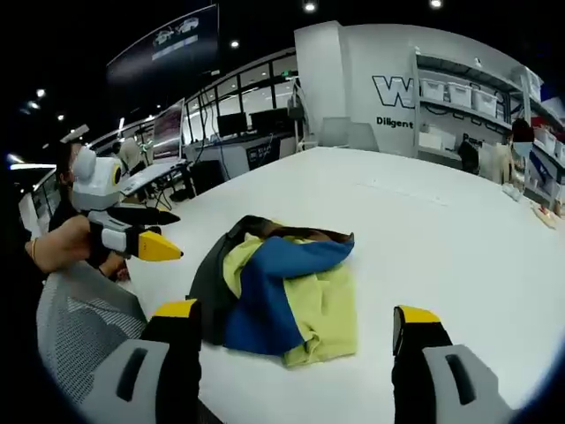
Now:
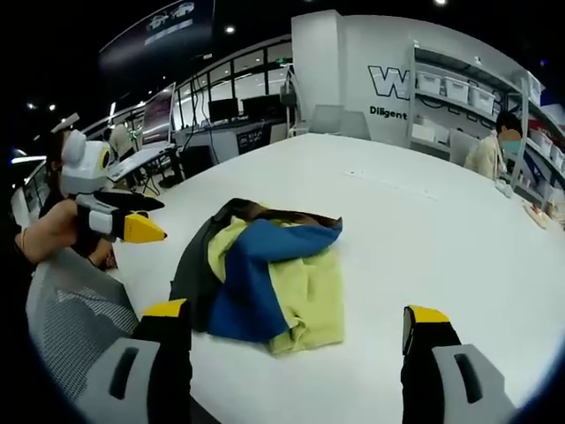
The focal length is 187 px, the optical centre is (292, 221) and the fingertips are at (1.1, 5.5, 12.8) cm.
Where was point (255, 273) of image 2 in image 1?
[270, 289]
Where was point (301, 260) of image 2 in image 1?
[315, 276]
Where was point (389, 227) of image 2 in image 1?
[400, 238]
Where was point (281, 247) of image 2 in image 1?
[295, 264]
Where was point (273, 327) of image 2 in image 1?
[288, 340]
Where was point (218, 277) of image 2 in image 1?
[234, 293]
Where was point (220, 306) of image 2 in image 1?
[236, 321]
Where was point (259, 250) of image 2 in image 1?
[274, 266]
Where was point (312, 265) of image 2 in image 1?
[325, 280]
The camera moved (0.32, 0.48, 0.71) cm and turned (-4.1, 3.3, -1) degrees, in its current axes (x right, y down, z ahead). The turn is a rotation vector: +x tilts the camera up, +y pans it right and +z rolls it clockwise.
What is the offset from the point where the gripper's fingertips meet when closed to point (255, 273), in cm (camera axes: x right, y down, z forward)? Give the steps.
Same point in image 1: (270, 289)
Lens distortion: small
Without the rotation = (270, 289) rotated by (4.1, -3.3, 1) degrees = (259, 274)
Parallax in x = 259 − 255 = 4 px, too small to triangulate
Estimated depth ≈ 16.9 cm
Right of the camera ≈ -3.5 cm
Down from the camera ≈ 5.0 cm
From the fingertips = (right, down, depth) − fingertips = (-3.5, 5.0, 16.9) − (1.1, 5.5, 12.8) = (-4.6, -0.5, 4.1) cm
Between the fingers? no
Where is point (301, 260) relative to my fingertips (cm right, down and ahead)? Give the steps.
Same point in image 1: (315, 276)
Lens distortion: small
Without the rotation = (315, 276) rotated by (4.1, -3.3, 1) degrees = (303, 262)
Parallax in x = 303 − 301 = 2 px, too small to triangulate
Estimated depth ≈ 20.5 cm
Right of the camera = (x − centre x) × depth ÷ focal length = (301 − 292) × 20.5 ÷ 187 = 1.0 cm
Down from the camera = (y − centre y) × depth ÷ focal length = (260 − 221) × 20.5 ÷ 187 = 4.3 cm
From the fingertips = (right, down, depth) − fingertips = (1.0, 4.3, 20.5) − (1.1, 5.5, 12.8) = (-0.1, -1.2, 7.7) cm
Between the fingers? no
